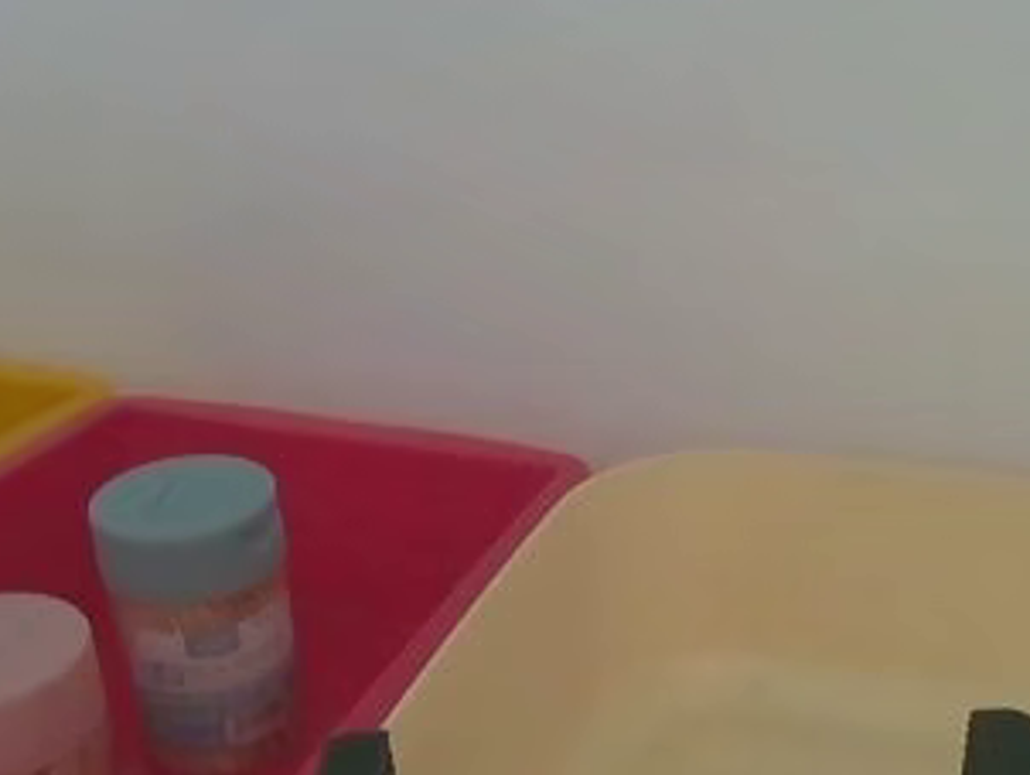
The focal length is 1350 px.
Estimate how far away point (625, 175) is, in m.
0.415
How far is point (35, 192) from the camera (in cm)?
48.2
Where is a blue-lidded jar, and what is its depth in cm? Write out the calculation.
Pixel: (185, 527)
Edge pixels: (174, 458), (230, 774)
Apparent size = √((230 - 174)² + (774 - 458)²) = 321 px
Real size ≈ 8.9 cm
Depth = focal length × real size / apparent size = 1350 × 8.9 / 321 = 37.4 cm
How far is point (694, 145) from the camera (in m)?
0.404
